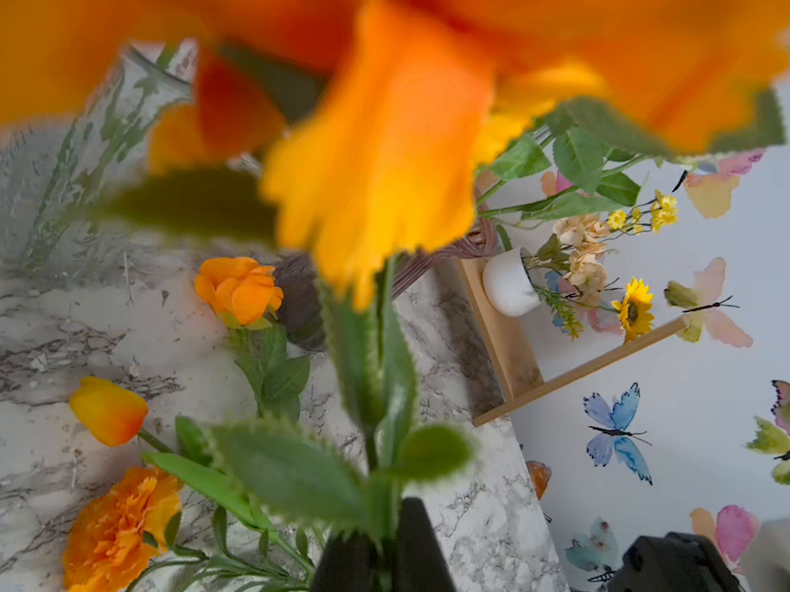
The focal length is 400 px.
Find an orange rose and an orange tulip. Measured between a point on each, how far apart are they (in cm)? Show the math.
Orange rose: at (238, 288), depth ~ 32.9 cm
Orange tulip: at (110, 408), depth ~ 24.7 cm
Gap in the image plane ~ 8.5 cm
Depth gap = 32.9 - 24.7 = 8.2 cm
Straight-line distance = sqrt(gap in the image plane**2 + depth gap**2) = sqrt(8.5**2 + 8.2**2) = 11.8 cm
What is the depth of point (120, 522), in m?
0.221
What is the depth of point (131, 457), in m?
0.274
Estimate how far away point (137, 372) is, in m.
0.297
